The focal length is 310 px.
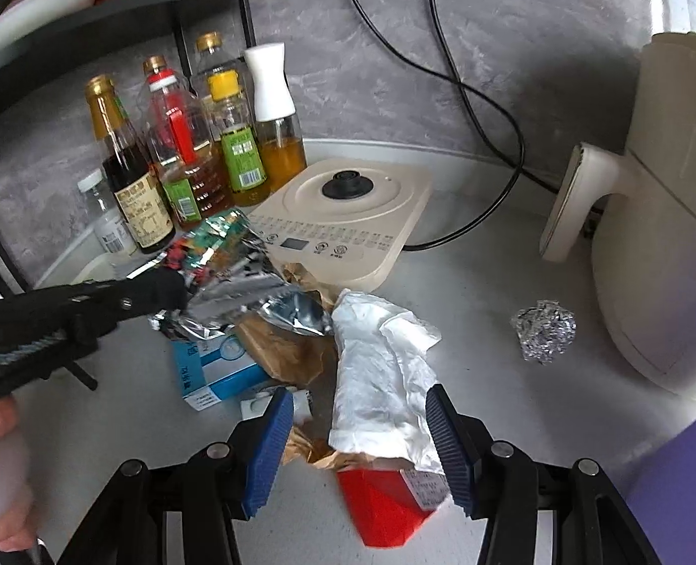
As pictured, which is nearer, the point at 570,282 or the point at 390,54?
the point at 570,282

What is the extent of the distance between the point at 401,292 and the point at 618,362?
0.647 ft

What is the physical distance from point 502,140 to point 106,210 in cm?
50.6

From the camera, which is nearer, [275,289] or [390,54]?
[275,289]

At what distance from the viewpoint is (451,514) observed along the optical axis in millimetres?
127

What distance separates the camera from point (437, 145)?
35.0 cm

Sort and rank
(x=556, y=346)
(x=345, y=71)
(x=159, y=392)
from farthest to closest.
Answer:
1. (x=345, y=71)
2. (x=159, y=392)
3. (x=556, y=346)

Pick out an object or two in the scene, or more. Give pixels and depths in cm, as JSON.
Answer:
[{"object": "foil ball", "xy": [542, 331], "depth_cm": 16.8}, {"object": "white crumpled tissue", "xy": [384, 369], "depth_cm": 15.0}, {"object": "blue-and-white box", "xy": [212, 374], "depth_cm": 18.7}, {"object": "red wrapper", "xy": [384, 505], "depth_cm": 11.6}]

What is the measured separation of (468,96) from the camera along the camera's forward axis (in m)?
0.289

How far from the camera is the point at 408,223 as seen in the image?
0.916 ft

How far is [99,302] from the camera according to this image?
83mm

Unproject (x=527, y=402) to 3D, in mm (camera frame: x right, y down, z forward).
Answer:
(118, 77, 168)

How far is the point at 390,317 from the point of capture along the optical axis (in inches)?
6.76

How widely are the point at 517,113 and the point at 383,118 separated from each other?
0.167m

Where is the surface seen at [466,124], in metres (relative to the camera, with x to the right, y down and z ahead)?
(0.137, -0.190, 0.314)

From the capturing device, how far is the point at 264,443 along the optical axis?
8.0cm

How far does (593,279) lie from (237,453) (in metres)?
0.321

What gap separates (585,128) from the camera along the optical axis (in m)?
0.237
